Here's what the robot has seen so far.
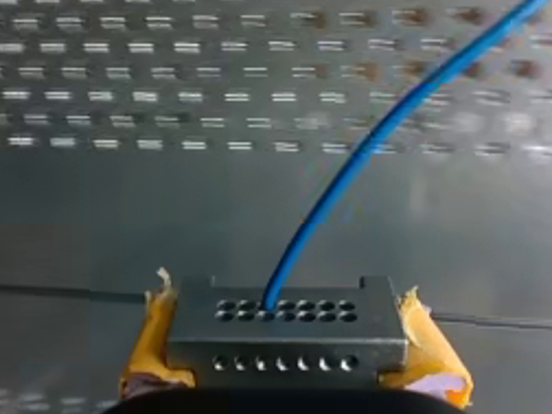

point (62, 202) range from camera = 0.296 meters
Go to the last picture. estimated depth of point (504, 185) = 0.259 meters
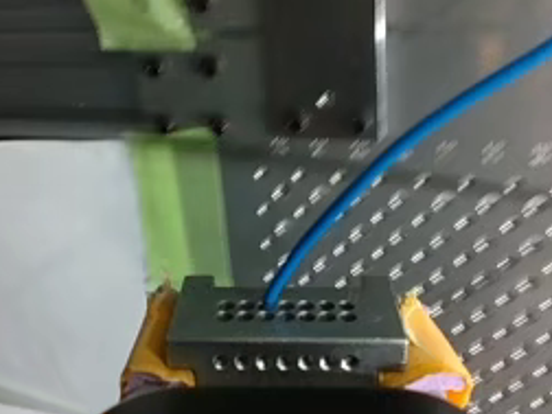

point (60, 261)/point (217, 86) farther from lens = point (60, 261)
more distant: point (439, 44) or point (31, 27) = point (31, 27)
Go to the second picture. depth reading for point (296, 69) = 0.305 meters
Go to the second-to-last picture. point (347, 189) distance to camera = 0.271 meters
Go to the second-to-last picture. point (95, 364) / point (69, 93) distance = 0.124 meters
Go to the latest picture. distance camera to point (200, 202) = 0.353 meters
